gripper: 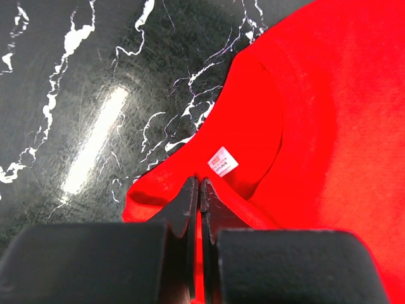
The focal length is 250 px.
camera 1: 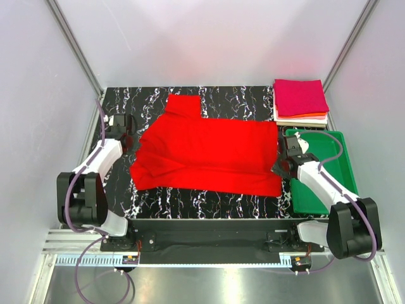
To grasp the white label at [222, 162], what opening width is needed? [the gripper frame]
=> Best guess: 0.019 meters.
